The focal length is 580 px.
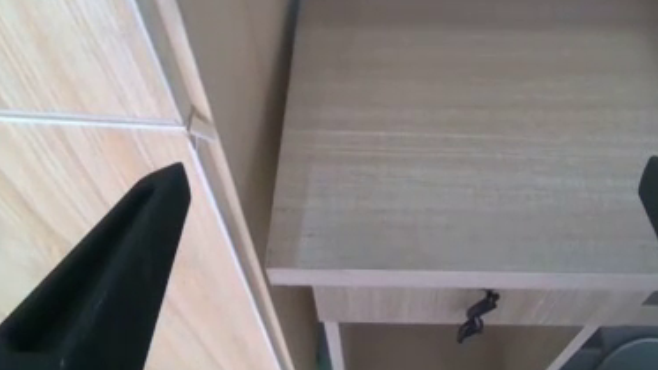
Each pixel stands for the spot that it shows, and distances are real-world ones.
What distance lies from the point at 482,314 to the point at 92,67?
0.33m

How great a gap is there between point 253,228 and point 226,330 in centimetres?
22.0

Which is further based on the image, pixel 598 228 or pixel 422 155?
pixel 422 155

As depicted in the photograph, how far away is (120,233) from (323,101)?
0.41m

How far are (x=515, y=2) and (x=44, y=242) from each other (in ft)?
1.62

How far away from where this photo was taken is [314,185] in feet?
1.51

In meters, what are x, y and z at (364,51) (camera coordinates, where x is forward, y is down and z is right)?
(0.544, -0.122, 0.033)

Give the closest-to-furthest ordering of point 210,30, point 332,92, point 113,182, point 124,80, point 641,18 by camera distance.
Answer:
point 124,80
point 210,30
point 113,182
point 332,92
point 641,18

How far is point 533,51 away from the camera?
1.771 feet

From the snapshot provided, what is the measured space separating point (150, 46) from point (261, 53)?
193 millimetres

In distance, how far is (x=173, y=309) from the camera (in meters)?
0.62

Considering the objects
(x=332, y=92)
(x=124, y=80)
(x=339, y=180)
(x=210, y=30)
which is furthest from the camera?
(x=332, y=92)

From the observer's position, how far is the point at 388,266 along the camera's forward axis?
41.7 centimetres

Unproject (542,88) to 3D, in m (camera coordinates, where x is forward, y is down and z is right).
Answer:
(0.513, -0.085, 0.189)

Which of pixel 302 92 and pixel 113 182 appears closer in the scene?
pixel 113 182

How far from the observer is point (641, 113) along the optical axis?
494mm

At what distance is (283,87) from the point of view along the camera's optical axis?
57.0 centimetres

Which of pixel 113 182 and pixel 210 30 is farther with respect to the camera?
pixel 113 182

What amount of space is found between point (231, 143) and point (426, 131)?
164 millimetres

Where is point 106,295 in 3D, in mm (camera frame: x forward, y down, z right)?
(92, 17, -35)

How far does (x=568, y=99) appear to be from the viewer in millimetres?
504

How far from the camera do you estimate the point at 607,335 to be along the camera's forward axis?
1.08 metres

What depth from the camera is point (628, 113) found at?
1.621ft
